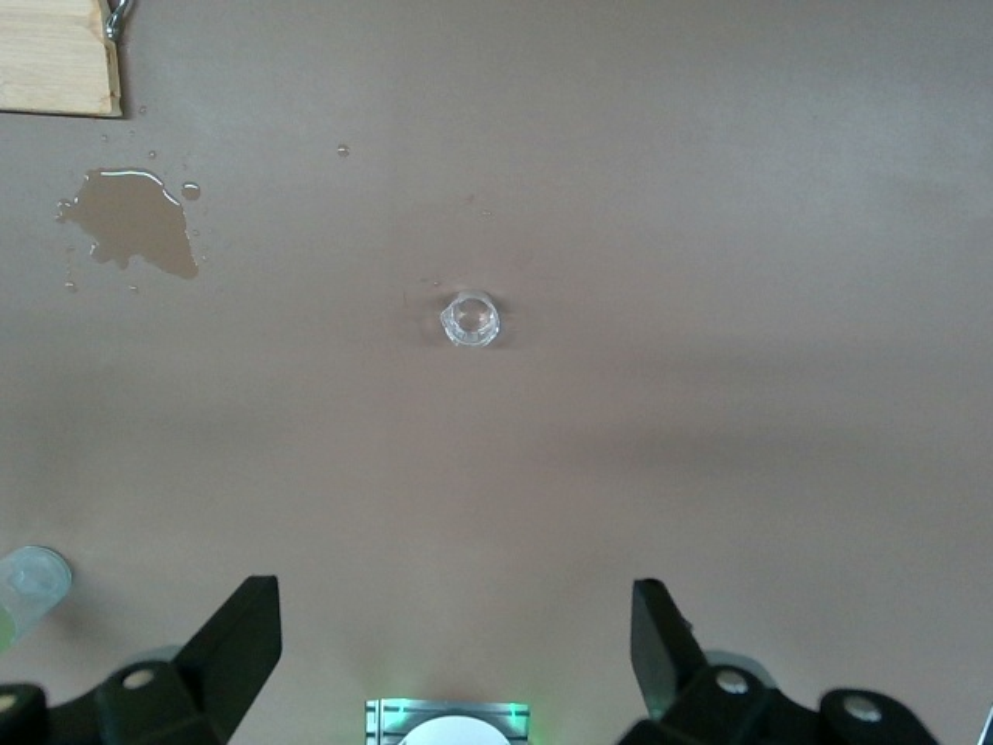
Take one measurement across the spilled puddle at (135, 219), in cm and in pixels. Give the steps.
Physical size ≈ 11.6 cm
Edges: (59, 207), (184, 227)
Size in pixels = √((184 - 59)² + (227 - 207)²) = 127 px
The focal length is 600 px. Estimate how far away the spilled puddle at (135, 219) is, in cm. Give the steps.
Depth = focal length · physical size / size in pixels = 600 · 11.6 / 127 = 54.8 cm
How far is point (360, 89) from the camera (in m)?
0.533
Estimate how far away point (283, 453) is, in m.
0.626
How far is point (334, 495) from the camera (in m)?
0.640
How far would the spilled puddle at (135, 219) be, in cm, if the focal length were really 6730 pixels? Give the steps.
Depth = focal length · physical size / size in pixels = 6730 · 11.6 / 127 = 614.7 cm
